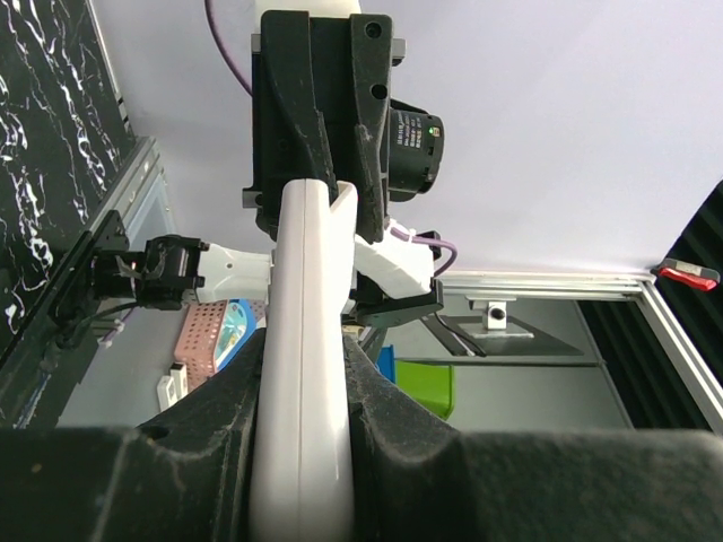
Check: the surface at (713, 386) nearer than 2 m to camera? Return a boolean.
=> True
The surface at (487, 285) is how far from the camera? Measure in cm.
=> 99.6 cm
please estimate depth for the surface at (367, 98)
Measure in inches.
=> 8.8 in
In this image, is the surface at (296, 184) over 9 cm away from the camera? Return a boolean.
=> True
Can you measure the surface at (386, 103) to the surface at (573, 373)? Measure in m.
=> 3.671 m
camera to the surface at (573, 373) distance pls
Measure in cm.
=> 351.1 cm
